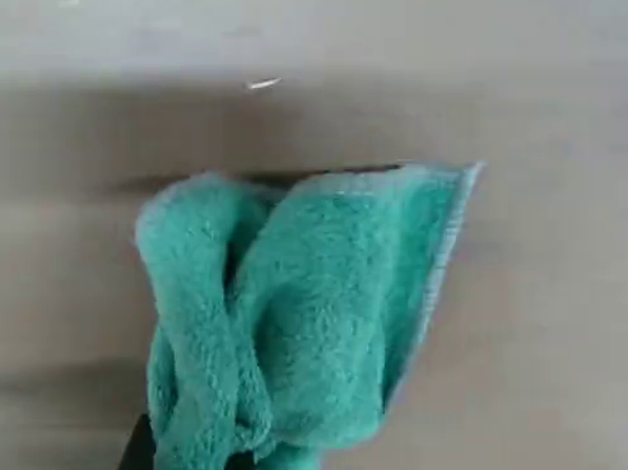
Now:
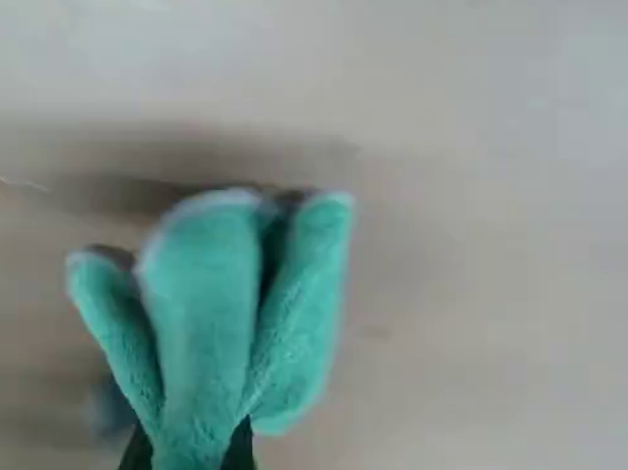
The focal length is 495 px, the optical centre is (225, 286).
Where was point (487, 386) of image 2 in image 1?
out of view
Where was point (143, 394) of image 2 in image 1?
moved
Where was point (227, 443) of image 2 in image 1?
moved
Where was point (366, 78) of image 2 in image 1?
out of view
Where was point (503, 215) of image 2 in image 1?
out of view
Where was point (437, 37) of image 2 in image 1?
out of view
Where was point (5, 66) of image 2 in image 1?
out of view
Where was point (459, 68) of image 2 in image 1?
out of view
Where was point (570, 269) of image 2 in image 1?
out of view
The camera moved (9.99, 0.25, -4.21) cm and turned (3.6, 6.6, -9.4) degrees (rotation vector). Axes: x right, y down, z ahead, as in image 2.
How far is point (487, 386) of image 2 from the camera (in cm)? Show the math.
Same point in image 1: out of view, so can't triangulate
Depth ≈ 25.7 cm
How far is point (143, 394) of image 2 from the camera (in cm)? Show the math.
Same point in image 1: it moved, so can't triangulate
Depth ≈ 13.1 cm
